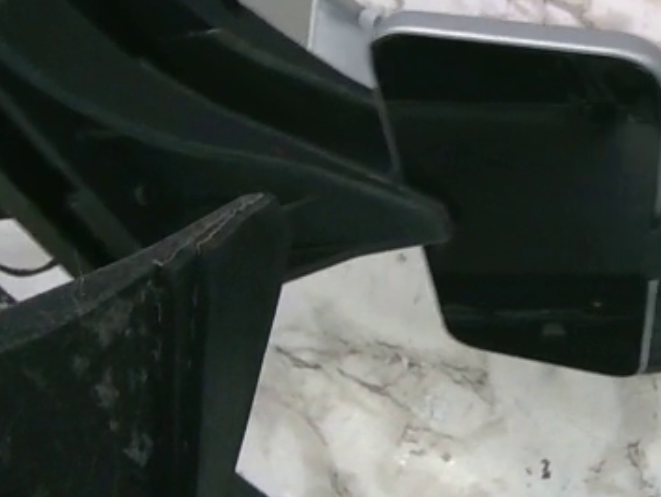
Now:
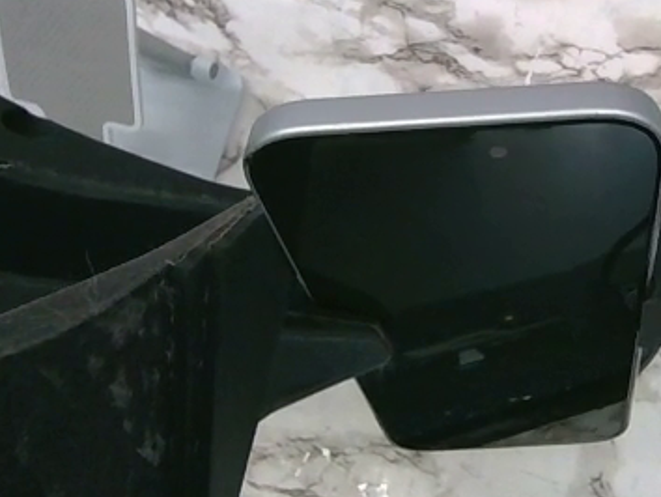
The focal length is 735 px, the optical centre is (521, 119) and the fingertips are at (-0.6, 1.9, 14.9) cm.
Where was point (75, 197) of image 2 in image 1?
[255, 63]
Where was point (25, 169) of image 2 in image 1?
[229, 35]
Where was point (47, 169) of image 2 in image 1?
[242, 39]
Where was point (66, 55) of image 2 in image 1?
out of view
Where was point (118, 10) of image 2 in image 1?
out of view
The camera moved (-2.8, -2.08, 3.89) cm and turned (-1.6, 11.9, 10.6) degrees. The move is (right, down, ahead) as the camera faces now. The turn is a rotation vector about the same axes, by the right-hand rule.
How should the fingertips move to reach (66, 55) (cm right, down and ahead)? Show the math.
Match in image 1: out of view, so can't triangulate
Depth by eye ≈ 30.2 cm
Right of the camera ≈ -19.0 cm
Down from the camera ≈ -2.7 cm
From the fingertips = (right, down, depth) − fingertips = (-19.0, -2.7, 30.2) − (-0.6, 1.9, 14.9) = (-18.4, -4.6, 15.3) cm
Would closing now pinch that exact spot? no
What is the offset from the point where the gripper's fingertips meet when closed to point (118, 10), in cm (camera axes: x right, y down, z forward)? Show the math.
Match in image 1: out of view, so can't triangulate
Depth by eye ≈ 28.8 cm
Right of the camera ≈ -16.0 cm
Down from the camera ≈ -4.3 cm
From the fingertips = (right, down, depth) − fingertips = (-16.0, -4.3, 28.8) − (-0.6, 1.9, 14.9) = (-15.4, -6.2, 13.9) cm
Would closing now pinch that exact spot? no
